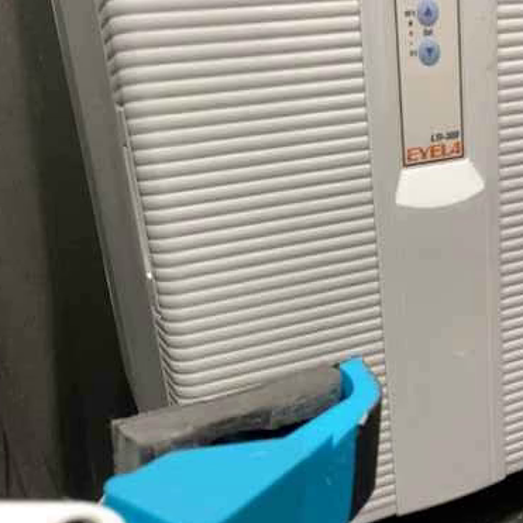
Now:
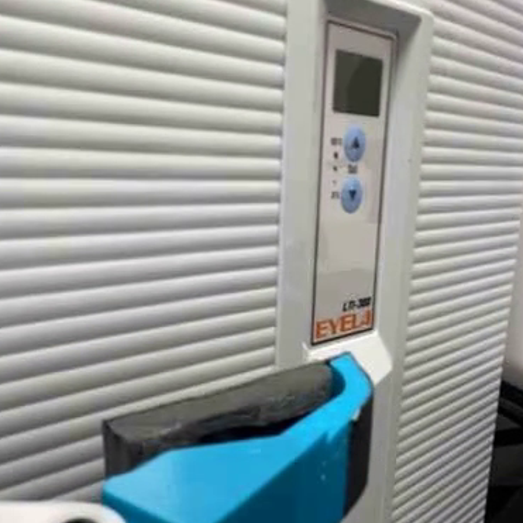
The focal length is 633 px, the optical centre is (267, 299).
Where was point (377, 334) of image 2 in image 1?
[468, 161]
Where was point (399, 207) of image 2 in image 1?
[477, 57]
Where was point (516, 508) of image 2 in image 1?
out of view
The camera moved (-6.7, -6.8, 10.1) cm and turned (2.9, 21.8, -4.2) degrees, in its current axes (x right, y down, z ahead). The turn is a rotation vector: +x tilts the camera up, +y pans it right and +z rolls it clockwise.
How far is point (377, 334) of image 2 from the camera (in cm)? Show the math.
Match in image 1: (468, 161)
Lens distortion: small
With the camera's turn undone = (468, 161) rotated by (-2.9, -21.8, 4.2) degrees = (228, 206)
Parallax in x = 228 - 377 = -149 px
Pixels from centre = 228 - 267 = -39 px
Depth = (focal length * move right - pixels from centre * move ahead) / parallax = (633 * (-6.7) - (-39) * 10.1) / (-149) = (-4241.1 - (-393.9)) / (-149) = -3847.2 / (-149) = 25.8 cm
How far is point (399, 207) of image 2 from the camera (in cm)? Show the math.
Match in image 1: (477, 57)
Lens distortion: small
With the camera's turn undone = (477, 57) rotated by (-2.9, -21.8, 4.2) degrees = (242, 111)
Parallax in x = 242 - 399 = -157 px
Pixels from centre = 242 - 267 = -25 px
Depth = (focal length * move right - pixels from centre * move ahead) / parallax = (633 * (-6.7) - (-25) * 10.1) / (-157) = (-4241.1 - (-252.5)) / (-157) = -3988.6 / (-157) = 25.4 cm
